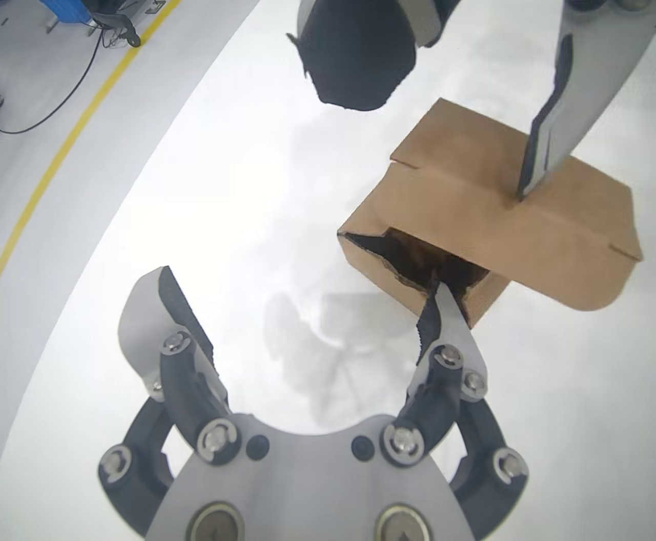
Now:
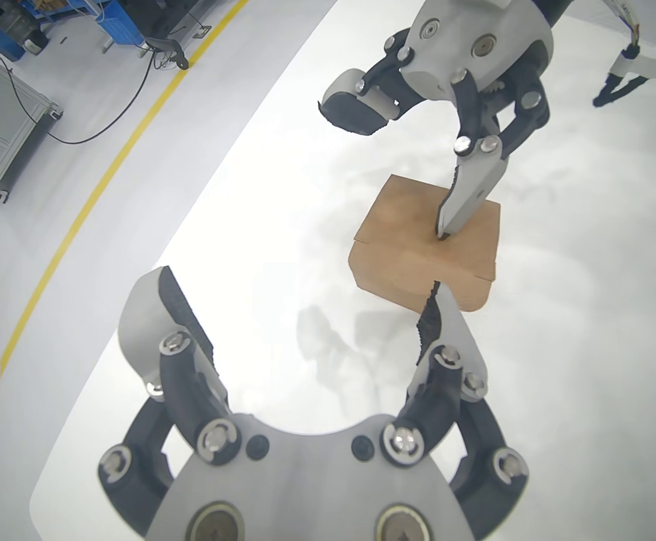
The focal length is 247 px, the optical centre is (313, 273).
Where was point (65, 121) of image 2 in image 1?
[6, 109]
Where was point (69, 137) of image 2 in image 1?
[12, 126]
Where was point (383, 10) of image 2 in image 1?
out of view
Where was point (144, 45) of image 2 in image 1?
[92, 22]
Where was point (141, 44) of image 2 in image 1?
[89, 21]
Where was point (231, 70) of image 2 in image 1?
[188, 46]
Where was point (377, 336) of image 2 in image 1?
[364, 338]
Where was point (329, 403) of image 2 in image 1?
[311, 422]
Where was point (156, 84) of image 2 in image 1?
[105, 64]
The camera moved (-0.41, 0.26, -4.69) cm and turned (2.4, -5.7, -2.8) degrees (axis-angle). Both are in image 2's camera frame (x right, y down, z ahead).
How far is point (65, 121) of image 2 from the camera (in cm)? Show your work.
Match in image 1: (6, 109)
Lens distortion: too large to triangulate
Depth by eye ≈ 186.2 cm
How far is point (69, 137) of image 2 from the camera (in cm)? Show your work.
Match in image 1: (12, 126)
Lens distortion: too large to triangulate
Depth by eye ≈ 176.0 cm
